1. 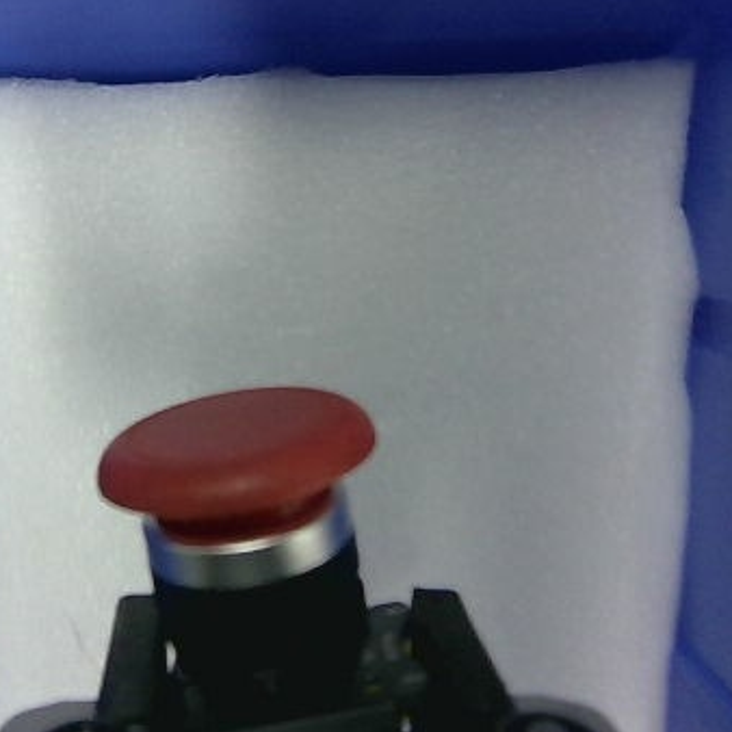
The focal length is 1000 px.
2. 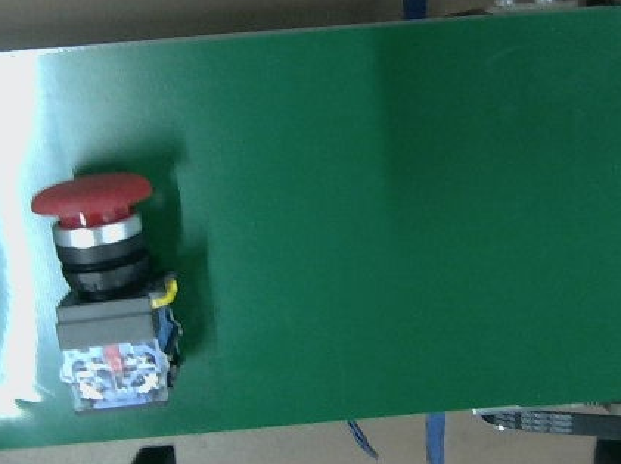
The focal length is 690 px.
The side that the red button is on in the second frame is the left.
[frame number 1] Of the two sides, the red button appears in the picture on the left.
